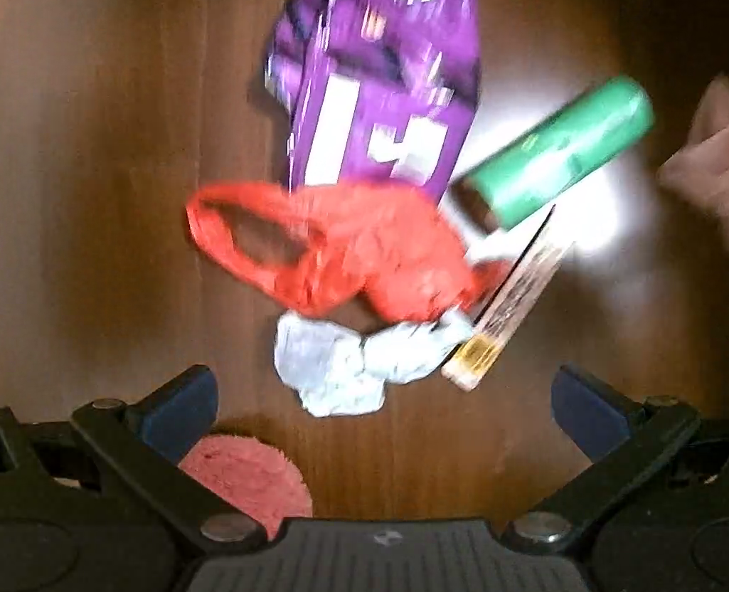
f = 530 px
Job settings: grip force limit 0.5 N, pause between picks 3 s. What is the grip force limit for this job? 0.5 N
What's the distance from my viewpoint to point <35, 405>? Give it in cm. ~39.8 centimeters.
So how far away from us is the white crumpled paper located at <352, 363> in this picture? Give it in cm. ~36.3 centimeters.
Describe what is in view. Several items lie in a loose group on a shiny brown wood-look surface, including bags or wrappers, a cylinder, a narrow flat strip and something crumpled. A round fuzzy item sits near the lower left. The dark jaws of a gripper are open at the bottom of the view.
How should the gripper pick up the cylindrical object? Close the jaws across its narrow width, gently.
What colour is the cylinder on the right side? The cylinder is green.
